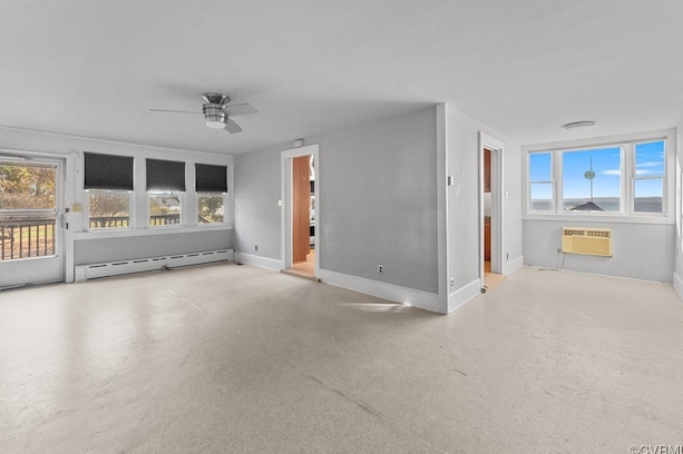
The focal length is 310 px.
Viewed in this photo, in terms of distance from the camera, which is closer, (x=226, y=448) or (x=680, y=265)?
(x=226, y=448)

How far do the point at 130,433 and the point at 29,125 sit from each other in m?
5.12

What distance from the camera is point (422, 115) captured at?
156 inches

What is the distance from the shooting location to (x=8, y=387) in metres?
2.24

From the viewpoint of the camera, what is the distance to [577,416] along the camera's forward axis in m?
1.92

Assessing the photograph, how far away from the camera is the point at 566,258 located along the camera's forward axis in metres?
5.95

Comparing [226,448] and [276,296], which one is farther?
[276,296]

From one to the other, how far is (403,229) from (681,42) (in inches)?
114

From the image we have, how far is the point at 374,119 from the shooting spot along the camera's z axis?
4370mm

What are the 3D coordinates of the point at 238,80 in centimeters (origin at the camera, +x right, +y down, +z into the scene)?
(-98, -140, 300)

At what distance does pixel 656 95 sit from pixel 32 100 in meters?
6.87

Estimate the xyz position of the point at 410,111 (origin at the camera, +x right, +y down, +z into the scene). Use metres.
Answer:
(0.89, -1.49, 4.03)

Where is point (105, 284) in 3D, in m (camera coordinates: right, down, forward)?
(-3.92, 0.95, 5.21)

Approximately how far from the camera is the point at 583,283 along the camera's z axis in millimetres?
5075

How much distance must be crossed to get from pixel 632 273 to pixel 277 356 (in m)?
6.06

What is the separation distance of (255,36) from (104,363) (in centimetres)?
284

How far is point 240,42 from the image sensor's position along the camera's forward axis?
90.8 inches

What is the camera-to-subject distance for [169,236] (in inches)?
258

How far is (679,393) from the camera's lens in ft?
7.00

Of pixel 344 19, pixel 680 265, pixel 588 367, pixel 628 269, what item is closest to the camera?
pixel 344 19

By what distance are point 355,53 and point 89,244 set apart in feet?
19.0

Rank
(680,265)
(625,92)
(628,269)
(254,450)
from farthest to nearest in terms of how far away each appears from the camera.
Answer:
1. (628,269)
2. (680,265)
3. (625,92)
4. (254,450)

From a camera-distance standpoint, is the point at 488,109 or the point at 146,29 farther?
the point at 488,109
